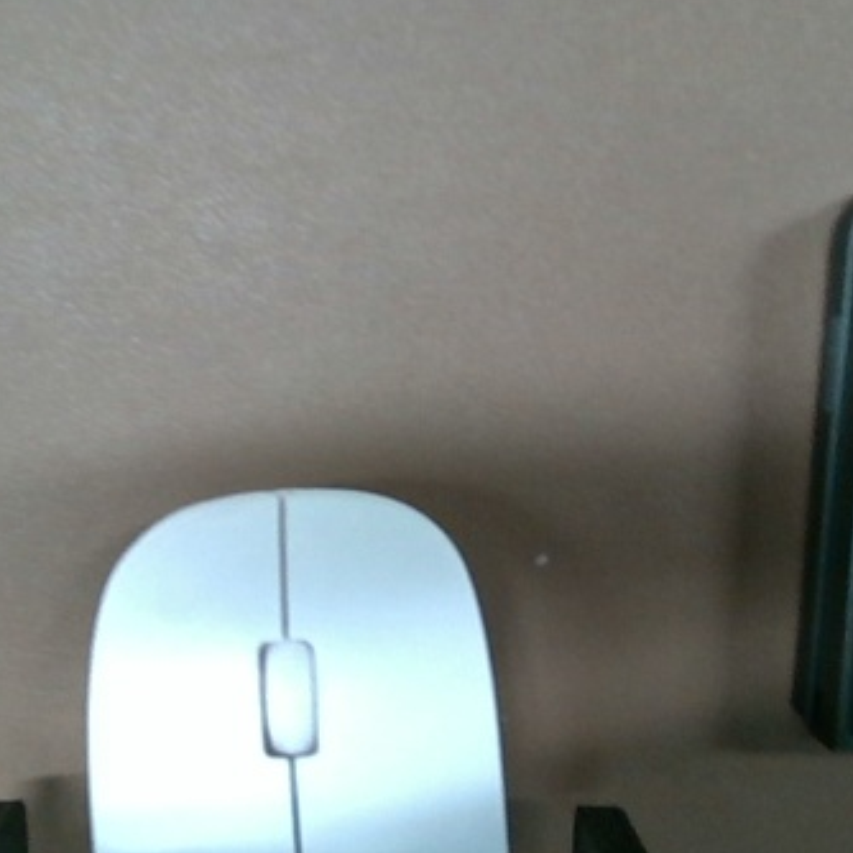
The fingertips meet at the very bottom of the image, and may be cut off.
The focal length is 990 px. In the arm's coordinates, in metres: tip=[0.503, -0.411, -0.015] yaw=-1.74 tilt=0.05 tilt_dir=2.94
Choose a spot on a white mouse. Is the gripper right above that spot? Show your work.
White mouse: pixel (300, 785)
Going straight down, the gripper lands at: (300, 834)
Error right in the image ≈ 0.002 m
Error up in the image ≈ 0.023 m
Image right, in the arm's axes = (cos(yaw), sin(yaw)) = (cos(-1.74), sin(-1.74)) = (-0.168, -0.986)
Image up, in the arm's axes = (-sin(yaw), cos(yaw)) = (0.986, -0.168)
Move = error right × image right + error up × image up = 0.002 × (-0.168, -0.986) + 0.023 × (0.986, -0.168) = (0.022, -0.006) m
Target = tip + move = (0.503, -0.411) + (0.022, -0.006) = (0.525, -0.417) m
Distance to move = √(0.022² + (-0.006)²) = 0.023 m
Lined up (within 0.02 m)? 0.023 ≥ 0.02, so no
